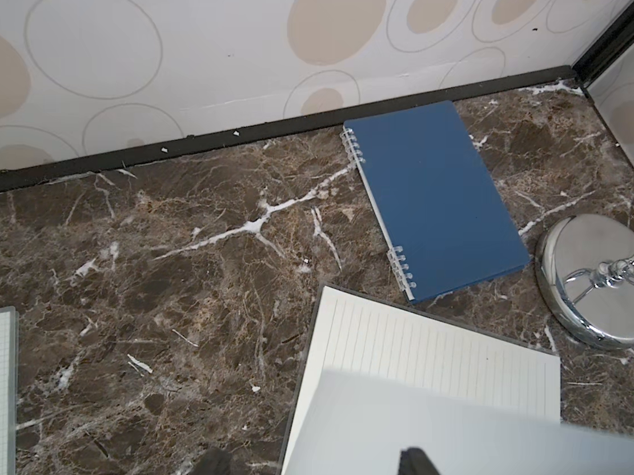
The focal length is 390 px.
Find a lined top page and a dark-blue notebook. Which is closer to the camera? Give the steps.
Lined top page: at (372, 338), depth: about 37.7 cm
Dark-blue notebook: at (452, 236), depth: about 42.1 cm
Comparison: 37.7 < 42.1
Closer to the camera: lined top page
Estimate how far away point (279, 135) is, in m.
0.450
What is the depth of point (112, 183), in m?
0.391
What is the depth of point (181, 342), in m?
0.348
